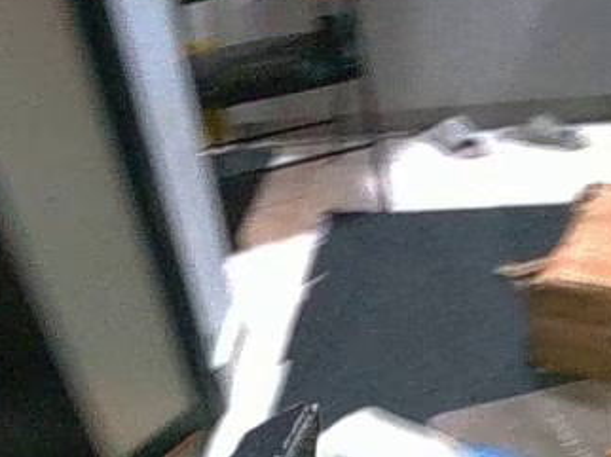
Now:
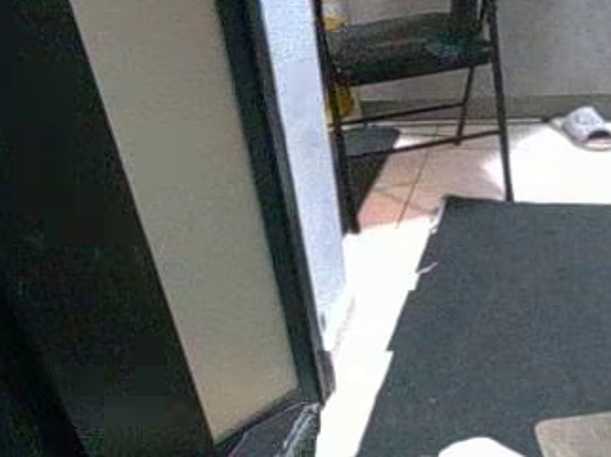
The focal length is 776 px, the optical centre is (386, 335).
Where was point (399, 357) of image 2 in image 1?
[294, 366]
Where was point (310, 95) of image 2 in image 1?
[183, 118]
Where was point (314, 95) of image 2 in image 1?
[187, 118]
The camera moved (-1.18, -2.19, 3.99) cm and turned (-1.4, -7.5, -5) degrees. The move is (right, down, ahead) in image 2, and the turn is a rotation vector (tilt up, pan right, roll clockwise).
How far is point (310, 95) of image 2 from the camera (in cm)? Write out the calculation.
Same point in image 1: (183, 118)
Lens distortion: small
Corrected for the turn = (183, 118) rotated by (1.4, 7.5, 5) degrees = (307, 91)
Parallax in y = 91 - 95 = -4 px, too small to triangulate
Depth: about 122.7 cm
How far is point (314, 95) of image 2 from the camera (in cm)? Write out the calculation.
Same point in image 1: (187, 118)
Lens distortion: small
Corrected for the turn = (187, 118) rotated by (1.4, 7.5, 5) degrees = (311, 91)
Parallax in y = 91 - 95 = -4 px, too small to triangulate
Depth: about 125.2 cm
